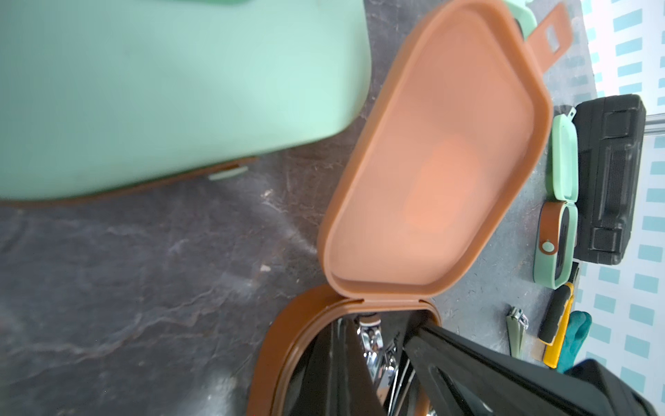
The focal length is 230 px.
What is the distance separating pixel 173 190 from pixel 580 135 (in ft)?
1.699

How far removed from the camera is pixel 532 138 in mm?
115

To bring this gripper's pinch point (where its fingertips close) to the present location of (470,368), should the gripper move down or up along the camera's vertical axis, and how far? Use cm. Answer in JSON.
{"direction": "down", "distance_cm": 2.2}

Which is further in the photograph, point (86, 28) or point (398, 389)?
point (398, 389)

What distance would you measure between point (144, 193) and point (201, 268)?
1.10 inches

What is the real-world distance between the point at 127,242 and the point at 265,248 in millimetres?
42

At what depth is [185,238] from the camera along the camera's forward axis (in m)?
0.076

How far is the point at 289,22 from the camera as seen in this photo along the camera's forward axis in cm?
6.2

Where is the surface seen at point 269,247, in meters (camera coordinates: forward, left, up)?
(0.093, 0.026, -0.017)

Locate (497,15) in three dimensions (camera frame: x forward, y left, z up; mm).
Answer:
(77, -54, 58)

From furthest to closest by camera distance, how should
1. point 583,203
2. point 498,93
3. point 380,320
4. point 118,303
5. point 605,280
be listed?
point 605,280, point 583,203, point 380,320, point 498,93, point 118,303

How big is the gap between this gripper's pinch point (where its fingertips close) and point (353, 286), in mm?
19

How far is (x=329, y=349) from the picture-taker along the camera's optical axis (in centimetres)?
7.6

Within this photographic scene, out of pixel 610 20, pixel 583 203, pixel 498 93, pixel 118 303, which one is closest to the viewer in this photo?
pixel 118 303

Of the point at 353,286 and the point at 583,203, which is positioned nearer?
the point at 353,286

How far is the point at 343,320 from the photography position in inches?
3.59

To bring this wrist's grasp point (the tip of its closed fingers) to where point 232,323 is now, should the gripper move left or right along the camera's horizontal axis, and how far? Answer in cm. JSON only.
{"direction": "left", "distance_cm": 3.9}

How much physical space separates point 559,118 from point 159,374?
43.7 cm

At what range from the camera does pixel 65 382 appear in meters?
0.063

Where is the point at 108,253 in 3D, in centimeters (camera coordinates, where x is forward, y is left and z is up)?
(6.6, 6.4, -1.4)

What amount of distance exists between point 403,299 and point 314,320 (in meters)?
0.050

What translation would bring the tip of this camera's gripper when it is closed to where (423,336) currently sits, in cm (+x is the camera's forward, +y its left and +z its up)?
(2.6, -4.6, -1.5)

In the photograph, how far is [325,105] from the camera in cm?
7.1

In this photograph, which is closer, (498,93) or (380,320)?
(498,93)

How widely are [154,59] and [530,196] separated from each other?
35.3cm

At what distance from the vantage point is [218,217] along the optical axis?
0.082m

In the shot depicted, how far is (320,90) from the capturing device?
0.228ft
